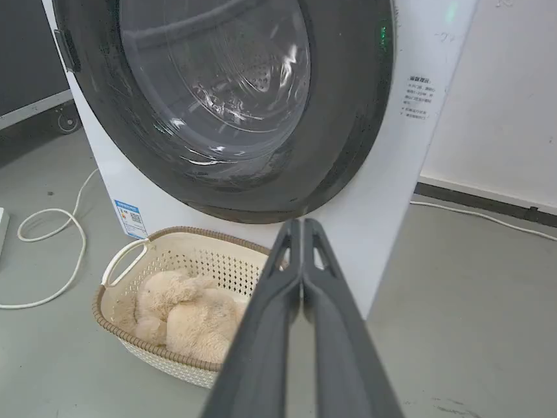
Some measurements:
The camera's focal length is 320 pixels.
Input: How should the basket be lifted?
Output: Grip it by the looped handle at its end and keep it level so nothing falls out.
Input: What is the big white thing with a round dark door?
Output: It is a front-loading washing machine or dryer.
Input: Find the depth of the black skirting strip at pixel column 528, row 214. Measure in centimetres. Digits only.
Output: 88.2
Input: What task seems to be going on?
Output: The robot seems to be doing laundry, moving a fluffy item between a basket and a washing machine.
